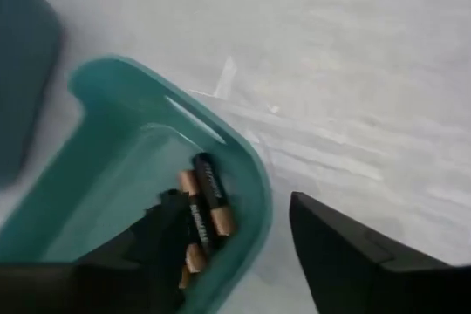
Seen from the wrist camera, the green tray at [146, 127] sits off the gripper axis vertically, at 13 mm up.
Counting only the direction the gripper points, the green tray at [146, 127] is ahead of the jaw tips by 69 mm.
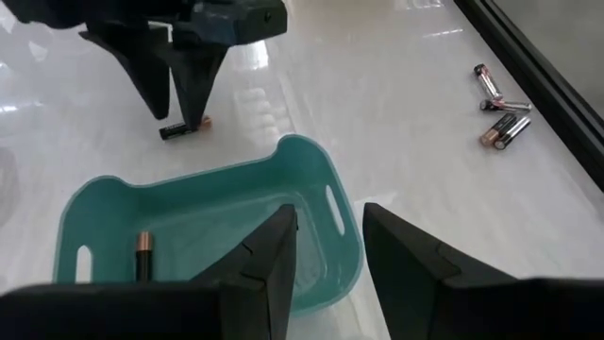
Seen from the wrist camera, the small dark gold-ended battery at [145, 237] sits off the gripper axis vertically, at 65 mm down.
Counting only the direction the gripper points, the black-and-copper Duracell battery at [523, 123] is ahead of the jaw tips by 178 mm.
